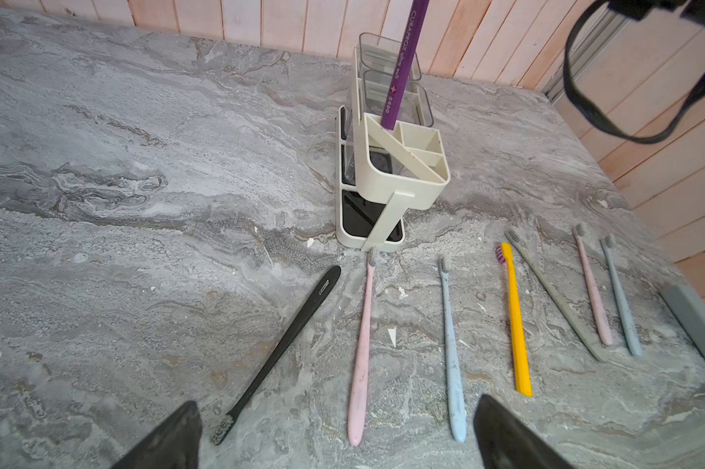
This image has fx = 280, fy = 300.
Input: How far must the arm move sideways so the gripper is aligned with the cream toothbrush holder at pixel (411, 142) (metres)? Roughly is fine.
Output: 0.07 m to the right
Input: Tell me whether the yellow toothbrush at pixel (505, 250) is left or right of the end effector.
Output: right
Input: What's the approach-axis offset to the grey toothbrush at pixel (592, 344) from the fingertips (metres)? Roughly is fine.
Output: roughly 0.19 m
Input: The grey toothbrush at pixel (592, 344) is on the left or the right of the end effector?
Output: right
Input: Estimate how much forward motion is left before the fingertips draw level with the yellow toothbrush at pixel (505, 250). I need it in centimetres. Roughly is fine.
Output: roughly 26 cm
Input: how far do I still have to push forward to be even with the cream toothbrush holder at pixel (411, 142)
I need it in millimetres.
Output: roughly 224 mm
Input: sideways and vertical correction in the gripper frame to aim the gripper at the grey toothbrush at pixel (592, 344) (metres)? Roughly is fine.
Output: 0.31 m to the right, 0.16 m down
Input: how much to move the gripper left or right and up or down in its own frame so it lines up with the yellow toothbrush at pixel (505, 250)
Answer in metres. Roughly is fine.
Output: 0.22 m to the right, 0.08 m down
